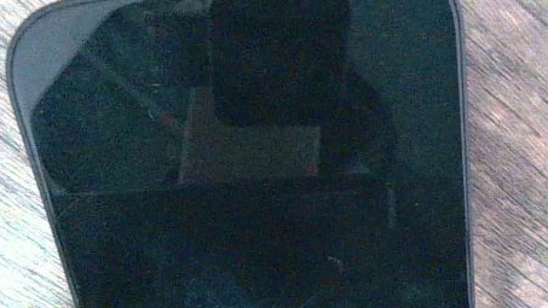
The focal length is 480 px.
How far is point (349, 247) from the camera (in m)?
0.085
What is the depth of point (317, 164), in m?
0.080
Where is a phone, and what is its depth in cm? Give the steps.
Location: (244, 139)
Edges: (55, 237), (466, 220)
Span in pixels = √((466 - 55)² + (237 - 220)²) = 411 px
True span ≈ 7.2 cm
Distance from the camera = focal length × true span / span in pixels = 480 × 7.2 / 411 = 8.4 cm
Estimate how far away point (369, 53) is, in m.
0.077
